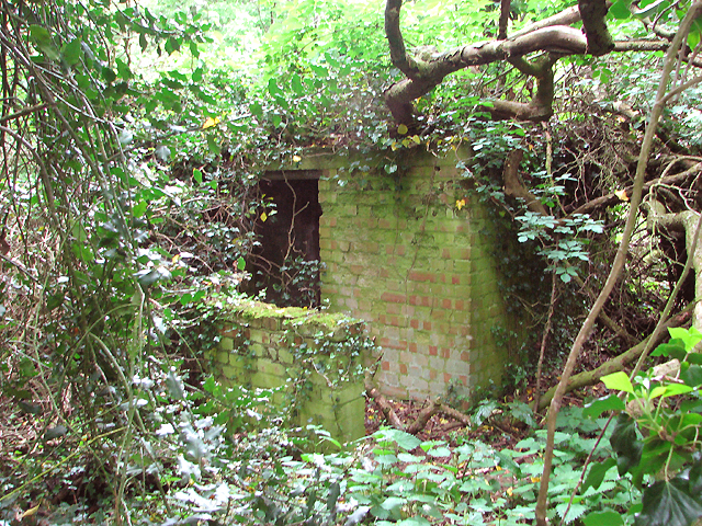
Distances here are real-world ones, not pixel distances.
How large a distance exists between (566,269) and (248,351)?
2632 millimetres

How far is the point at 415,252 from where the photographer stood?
4.62 m

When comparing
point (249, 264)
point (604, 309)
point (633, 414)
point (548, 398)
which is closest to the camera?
point (633, 414)

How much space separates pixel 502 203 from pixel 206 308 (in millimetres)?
2605

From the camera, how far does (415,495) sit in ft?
6.13

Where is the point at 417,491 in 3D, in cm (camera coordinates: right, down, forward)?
(28, 95, 208)

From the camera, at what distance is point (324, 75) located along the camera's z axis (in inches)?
71.1

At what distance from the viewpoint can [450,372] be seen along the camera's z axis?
4484mm

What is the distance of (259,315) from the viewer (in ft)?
12.5

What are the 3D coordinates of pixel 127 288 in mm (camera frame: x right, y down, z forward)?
(-766, 88, 1714)

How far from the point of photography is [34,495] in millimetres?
2037

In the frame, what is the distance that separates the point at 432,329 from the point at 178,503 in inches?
118

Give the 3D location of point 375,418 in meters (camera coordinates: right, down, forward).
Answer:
(0.22, 1.37, 4.42)

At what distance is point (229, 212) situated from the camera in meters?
5.43

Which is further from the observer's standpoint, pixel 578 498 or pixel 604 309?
pixel 604 309

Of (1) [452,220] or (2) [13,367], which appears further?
(1) [452,220]

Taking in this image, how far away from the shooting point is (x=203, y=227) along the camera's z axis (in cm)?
504

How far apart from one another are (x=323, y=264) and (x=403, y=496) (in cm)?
348

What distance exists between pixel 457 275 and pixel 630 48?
2.08 m

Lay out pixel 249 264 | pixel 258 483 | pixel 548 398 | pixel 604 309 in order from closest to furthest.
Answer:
1. pixel 258 483
2. pixel 548 398
3. pixel 604 309
4. pixel 249 264

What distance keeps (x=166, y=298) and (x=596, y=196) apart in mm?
4574

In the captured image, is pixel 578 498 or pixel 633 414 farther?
pixel 578 498

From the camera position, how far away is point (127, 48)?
2.32m
